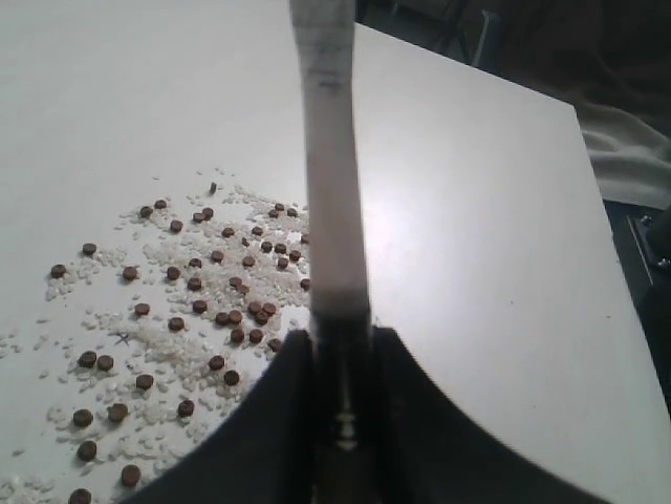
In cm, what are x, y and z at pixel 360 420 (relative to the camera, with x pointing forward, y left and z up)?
(8.9, -0.5, -3.3)

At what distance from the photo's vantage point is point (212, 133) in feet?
1.432

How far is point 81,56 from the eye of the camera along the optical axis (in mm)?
474

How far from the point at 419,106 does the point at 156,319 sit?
454 mm

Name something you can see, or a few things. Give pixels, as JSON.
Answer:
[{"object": "brush", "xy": [331, 158]}]

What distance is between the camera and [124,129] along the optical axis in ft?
1.318

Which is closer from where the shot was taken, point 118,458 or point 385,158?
point 118,458

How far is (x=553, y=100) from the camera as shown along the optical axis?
808 mm

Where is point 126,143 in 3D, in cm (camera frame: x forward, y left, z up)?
(38.9, 15.5, 6.4)

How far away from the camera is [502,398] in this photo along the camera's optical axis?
0.300 metres

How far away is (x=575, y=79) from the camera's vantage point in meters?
1.080

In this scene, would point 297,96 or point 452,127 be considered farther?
point 452,127

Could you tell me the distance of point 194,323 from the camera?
10.90 inches

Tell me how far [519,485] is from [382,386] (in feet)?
0.111

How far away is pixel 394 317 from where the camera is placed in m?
0.327

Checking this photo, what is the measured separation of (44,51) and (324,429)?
1.597ft

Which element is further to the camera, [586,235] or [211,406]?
[586,235]

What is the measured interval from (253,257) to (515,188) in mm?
312
